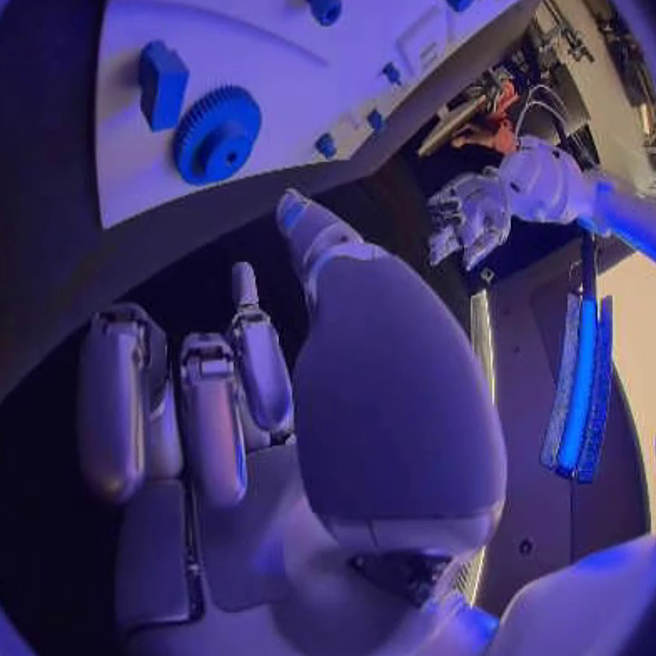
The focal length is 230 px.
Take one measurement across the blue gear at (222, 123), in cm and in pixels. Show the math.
Physical span ~ 5.7 cm
Edge pixels: (193, 182), (240, 88)
Span in pixels = sqrt((240 - 193)**2 + (182 - 88)**2) = 105 px
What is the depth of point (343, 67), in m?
0.142
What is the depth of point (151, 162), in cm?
10.3
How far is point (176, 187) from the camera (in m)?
0.139
